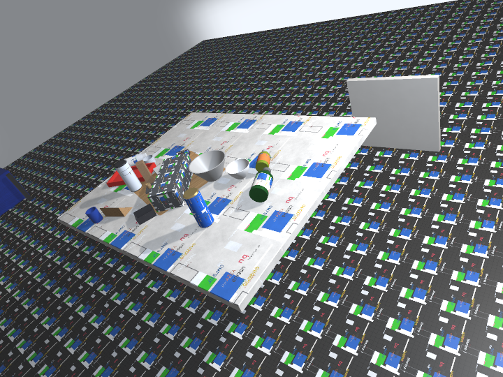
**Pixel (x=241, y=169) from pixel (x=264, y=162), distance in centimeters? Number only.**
11.2

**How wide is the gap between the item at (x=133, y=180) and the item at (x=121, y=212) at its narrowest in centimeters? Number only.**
9.1

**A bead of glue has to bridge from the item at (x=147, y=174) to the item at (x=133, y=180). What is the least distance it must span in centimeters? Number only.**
2.4

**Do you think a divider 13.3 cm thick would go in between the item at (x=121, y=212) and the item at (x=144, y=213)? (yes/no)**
no

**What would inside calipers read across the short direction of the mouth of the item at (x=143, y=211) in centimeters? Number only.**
5.0

